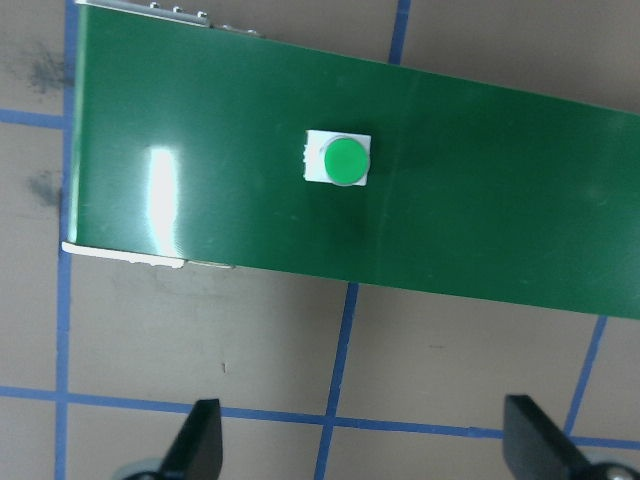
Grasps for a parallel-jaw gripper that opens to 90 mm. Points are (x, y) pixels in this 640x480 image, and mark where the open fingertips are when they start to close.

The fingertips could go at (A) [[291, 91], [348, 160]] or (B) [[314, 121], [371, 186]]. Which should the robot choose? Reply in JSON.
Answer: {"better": "B", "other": "finger_hits_object"}

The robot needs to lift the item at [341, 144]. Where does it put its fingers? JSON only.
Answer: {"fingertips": [[336, 197], [340, 118]]}

